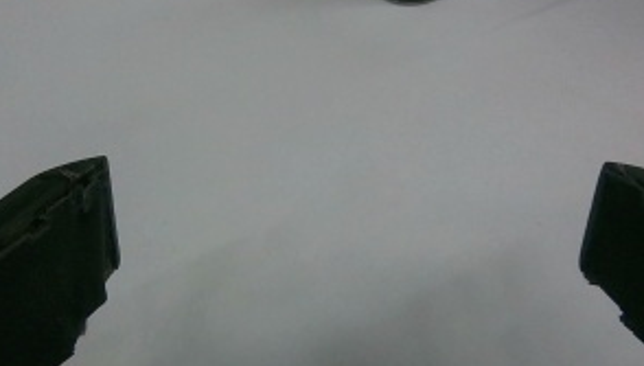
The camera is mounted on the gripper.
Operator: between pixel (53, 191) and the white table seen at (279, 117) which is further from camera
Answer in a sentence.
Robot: Of pixel (53, 191) and the white table seen at (279, 117), the more distant from the viewpoint is the white table seen at (279, 117).
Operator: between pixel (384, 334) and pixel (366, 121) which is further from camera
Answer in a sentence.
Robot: Of pixel (384, 334) and pixel (366, 121), the more distant from the viewpoint is pixel (366, 121).
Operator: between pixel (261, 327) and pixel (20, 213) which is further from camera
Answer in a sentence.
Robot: Of pixel (261, 327) and pixel (20, 213), the more distant from the viewpoint is pixel (261, 327).
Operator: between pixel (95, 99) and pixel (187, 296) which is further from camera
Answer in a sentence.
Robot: Of pixel (95, 99) and pixel (187, 296), the more distant from the viewpoint is pixel (95, 99).
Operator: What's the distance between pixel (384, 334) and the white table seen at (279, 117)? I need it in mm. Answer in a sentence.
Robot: The vector from pixel (384, 334) to the white table seen at (279, 117) has a length of 106 mm.
